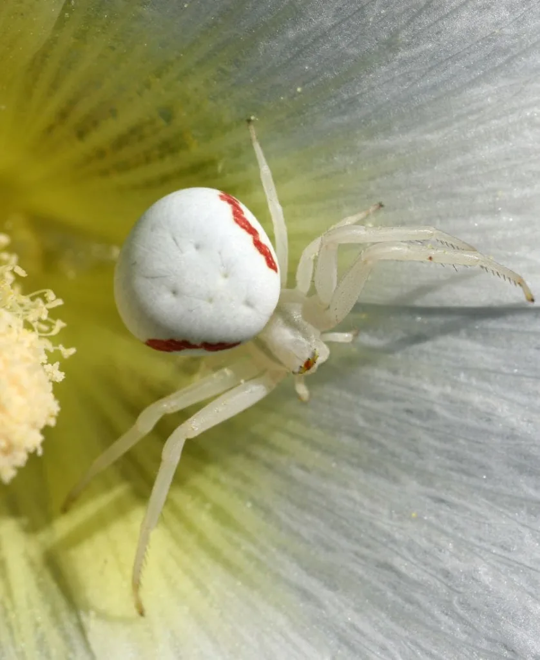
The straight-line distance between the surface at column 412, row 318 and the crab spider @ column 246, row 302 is 0.7 cm.
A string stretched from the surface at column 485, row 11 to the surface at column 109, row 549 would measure 2.6 cm.
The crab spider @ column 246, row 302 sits 5.6 cm from the camera.
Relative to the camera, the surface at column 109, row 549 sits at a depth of 6.0 cm.
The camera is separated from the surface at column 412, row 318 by 5.9 cm.
